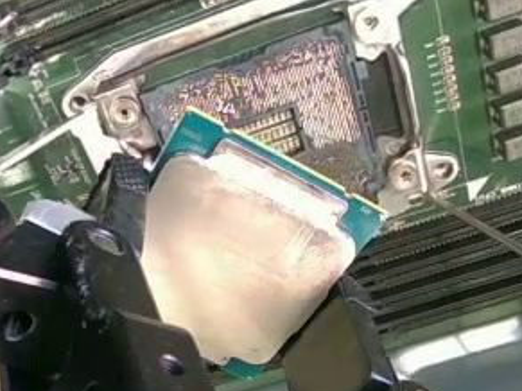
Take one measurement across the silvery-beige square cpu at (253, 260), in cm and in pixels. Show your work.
Real span ≈ 4.2 cm
Opposite edges: (147, 199), (321, 300)
Apparent span = √((321 − 147)² + (300 − 199)²) = 201 px
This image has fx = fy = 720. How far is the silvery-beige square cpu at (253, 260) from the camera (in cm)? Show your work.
Depth = focal length × real span / apparent span = 720 × 4.2 / 201 = 15.0 cm
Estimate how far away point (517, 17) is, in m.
0.19
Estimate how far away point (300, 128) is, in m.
0.20
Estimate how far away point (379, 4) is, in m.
0.18
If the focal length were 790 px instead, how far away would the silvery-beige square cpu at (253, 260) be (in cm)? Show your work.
Depth = focal length × real span / apparent span = 790 × 4.2 / 201 = 16.5 cm
